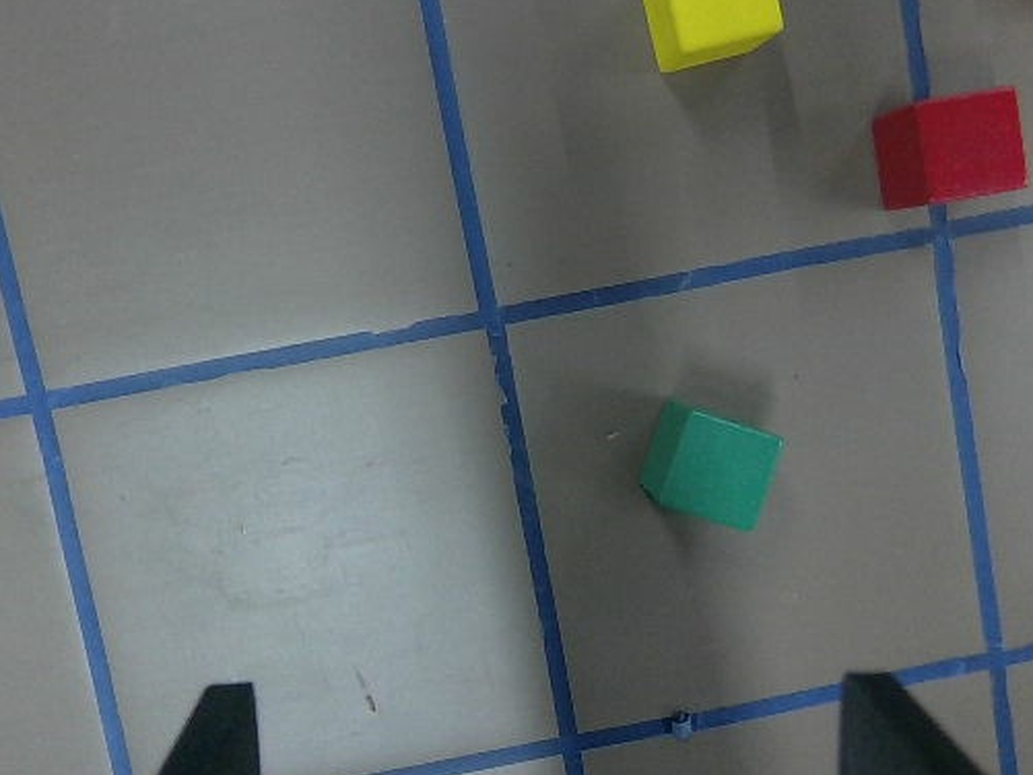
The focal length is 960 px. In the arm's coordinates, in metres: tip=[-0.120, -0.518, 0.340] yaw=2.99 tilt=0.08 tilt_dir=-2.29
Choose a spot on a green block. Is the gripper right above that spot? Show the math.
Green block: at (712, 464)
Spot straight below the gripper: (468, 434)
Gap right in the picture ≈ 0.116 m
Gap up in the picture ≈ -0.011 m
Picture right, in the arm's axes = (cos(yaw), sin(yaw)) = (cos(2.99), sin(2.99)) = (-0.989, 0.151)
Picture up, in the arm's axes = (-sin(yaw), cos(yaw)) = (-0.151, -0.989)
Move = gap right × picture right + gap up × picture up = 0.116 × (-0.989, 0.151) + (-0.011) × (-0.151, -0.989) = (-0.113, 0.028) m
New position = tip + move = (-0.120, -0.518) + (-0.113, 0.028) = (-0.233, -0.490) m
Length of the move = √((-0.113)² + 0.028²) = 0.116 m
Lined up (within 0.02 m)? 0.116 ≥ 0.02, so no
